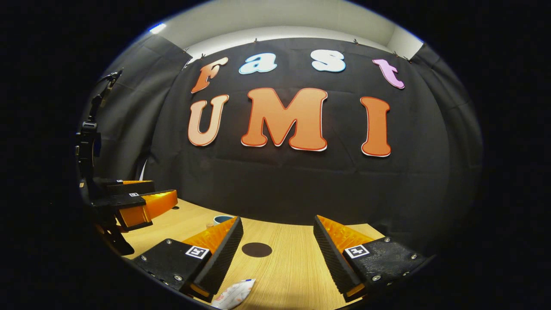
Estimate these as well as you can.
How far are pixel 240,162 and the coaster at 256,249 from each other in cm? Format: JSON -> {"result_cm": 39.4}
Say the depth of the coaster at 256,249. Answer in cm. Format: JSON -> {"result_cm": 33.0}
How far is pixel 276,116 from pixel 321,123 in cm? Format: JSON -> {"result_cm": 18.4}
Which is the far one, pixel 193,194 or pixel 284,206? Format: JSON -> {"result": "pixel 193,194"}
What's the z-distance of pixel 388,167 from the camera in cm? Format: JSON -> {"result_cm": 43.9}
What's the camera depth reading for pixel 321,123 in cm? Format: JSON -> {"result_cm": 49.2}
Pixel 193,194 and pixel 388,167: distance in cm? Format: JSON -> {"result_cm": 98.2}
